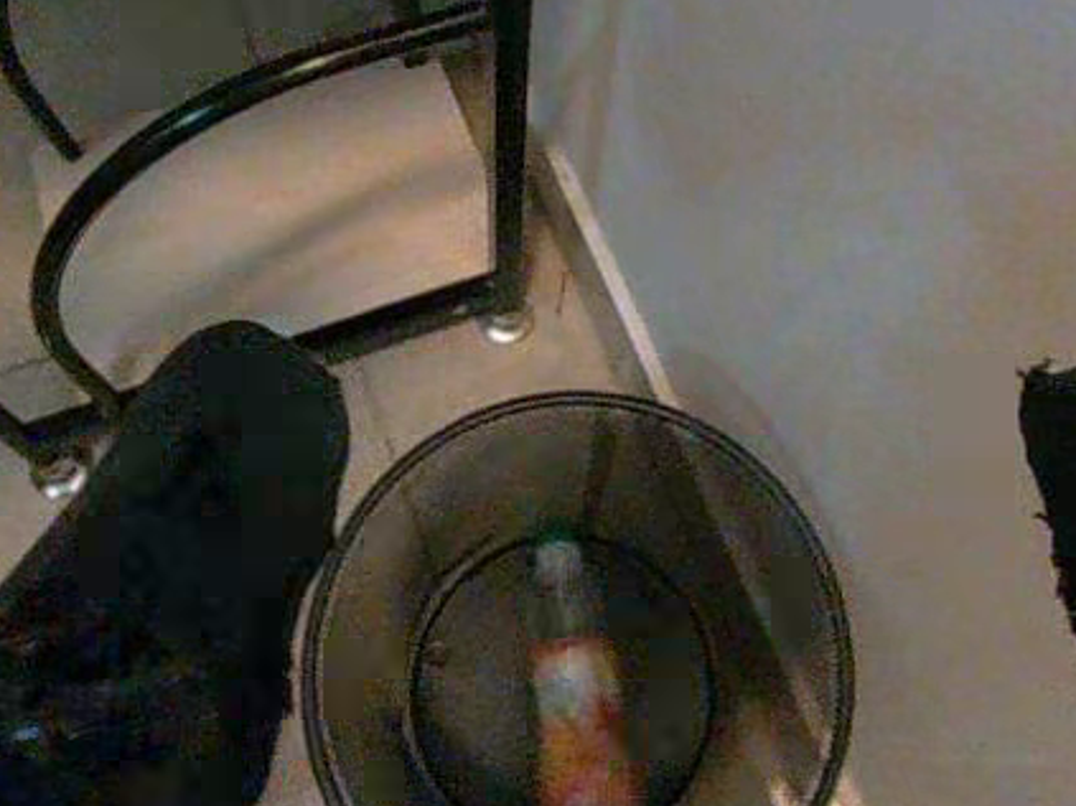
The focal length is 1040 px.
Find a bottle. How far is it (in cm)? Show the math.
Pixel: (588, 776)
Opposite edges: (535, 695), (621, 691)
Apparent size = sqrt((621 - 535)^2 + (695 - 691)^2) = 86 px
Physical size: about 5.6 cm
Depth = focal length * physical size / apparent size = 1040 * 5.6 / 86 = 67.7 cm
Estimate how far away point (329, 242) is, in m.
0.833
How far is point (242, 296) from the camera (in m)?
0.802
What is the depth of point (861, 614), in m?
0.482
